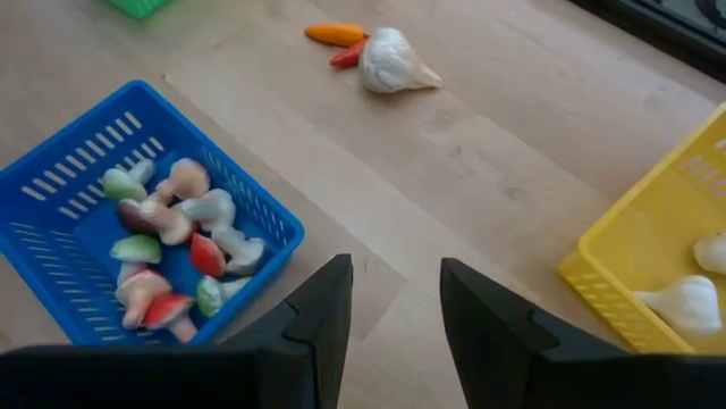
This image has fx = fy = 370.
Operator: If the arm swaps the places of the white garlic-like bulb @ (709, 248) and the white garlic bulb @ (394, 69), which way does the white garlic-like bulb @ (709, 248) travel in the image, left or right? Format: JSON
Robot: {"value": "left"}
Operator: Should a centred tool travel towards or away from the left side of the frame to grab the white garlic-like bulb @ (709, 248)? Format: JSON
Robot: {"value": "away from"}
